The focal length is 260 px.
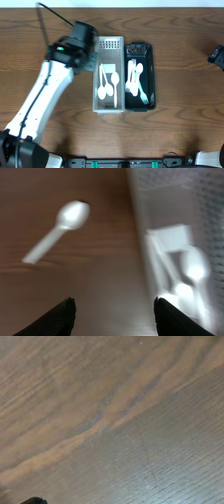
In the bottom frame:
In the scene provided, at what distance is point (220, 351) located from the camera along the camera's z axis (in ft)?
0.799

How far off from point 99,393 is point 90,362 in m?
0.034

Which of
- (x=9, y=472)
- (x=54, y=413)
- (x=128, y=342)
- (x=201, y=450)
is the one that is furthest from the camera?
(x=9, y=472)

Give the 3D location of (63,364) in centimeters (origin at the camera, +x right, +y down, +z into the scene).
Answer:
(-5.0, -5.9, 29.6)

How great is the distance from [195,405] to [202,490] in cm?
8.6

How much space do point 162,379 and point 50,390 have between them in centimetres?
12.3

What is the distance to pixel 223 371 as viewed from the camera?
243 millimetres

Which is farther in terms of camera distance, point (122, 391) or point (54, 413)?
point (54, 413)

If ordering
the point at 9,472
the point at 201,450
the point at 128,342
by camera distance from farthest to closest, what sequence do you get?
the point at 9,472 > the point at 128,342 > the point at 201,450

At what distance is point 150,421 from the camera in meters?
0.268

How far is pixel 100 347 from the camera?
0.925 feet

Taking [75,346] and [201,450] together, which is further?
[75,346]

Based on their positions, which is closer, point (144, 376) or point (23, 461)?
point (144, 376)

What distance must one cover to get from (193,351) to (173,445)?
0.095m

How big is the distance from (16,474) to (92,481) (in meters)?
0.091

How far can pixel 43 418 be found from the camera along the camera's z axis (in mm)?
305

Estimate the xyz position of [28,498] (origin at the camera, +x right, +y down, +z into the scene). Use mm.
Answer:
(-95, 91, 321)

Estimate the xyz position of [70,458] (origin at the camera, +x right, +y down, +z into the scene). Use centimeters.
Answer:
(-4.4, 4.2, 29.7)

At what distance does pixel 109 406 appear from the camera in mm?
281

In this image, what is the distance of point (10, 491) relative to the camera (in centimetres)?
32.2

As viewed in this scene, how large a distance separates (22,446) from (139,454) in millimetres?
134

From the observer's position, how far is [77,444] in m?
0.294

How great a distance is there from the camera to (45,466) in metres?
0.307
